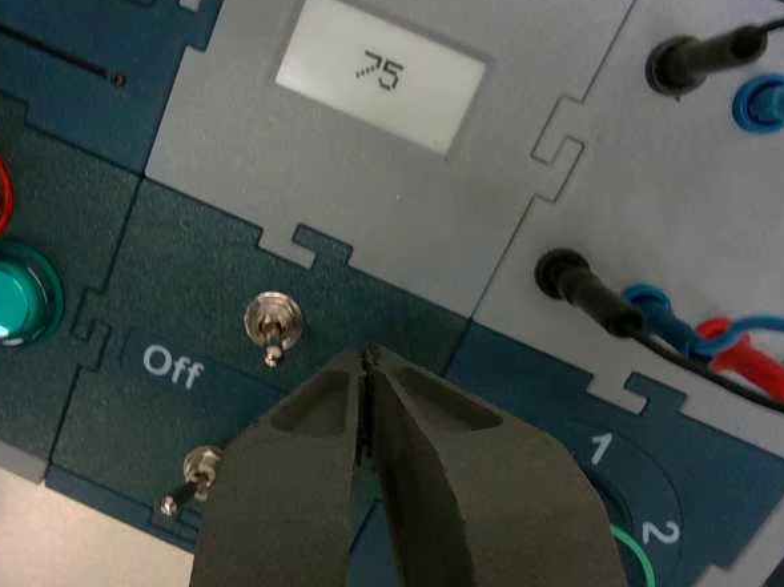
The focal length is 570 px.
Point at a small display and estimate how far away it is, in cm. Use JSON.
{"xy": [381, 71], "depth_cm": 14.4}
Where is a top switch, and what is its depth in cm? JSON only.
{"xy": [273, 324], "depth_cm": 15.8}
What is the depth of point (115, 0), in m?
0.15
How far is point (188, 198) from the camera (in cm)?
15.7
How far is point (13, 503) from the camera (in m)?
0.29
